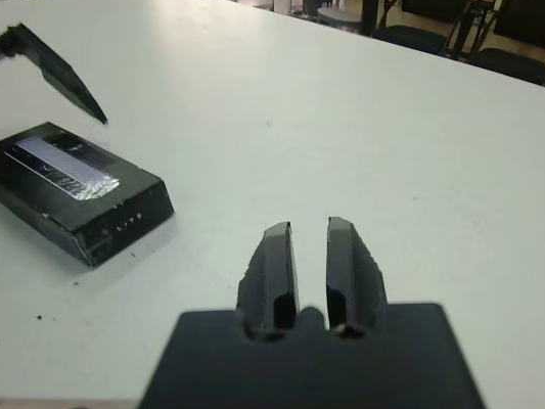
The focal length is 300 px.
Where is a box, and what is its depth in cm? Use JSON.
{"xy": [92, 201], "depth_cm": 15.6}
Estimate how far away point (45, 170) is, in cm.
17.0
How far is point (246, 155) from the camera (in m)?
0.247
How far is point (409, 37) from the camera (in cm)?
193.7
